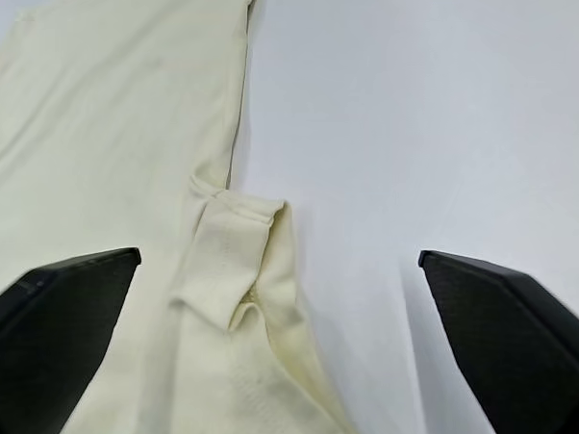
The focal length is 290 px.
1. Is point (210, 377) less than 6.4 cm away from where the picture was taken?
no
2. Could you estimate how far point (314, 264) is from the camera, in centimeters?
12.4 cm
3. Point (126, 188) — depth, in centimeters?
18.4 cm
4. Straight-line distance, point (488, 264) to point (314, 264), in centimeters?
6.3 cm
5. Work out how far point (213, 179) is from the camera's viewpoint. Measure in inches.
6.2 in
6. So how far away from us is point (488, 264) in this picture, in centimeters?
7.7 cm
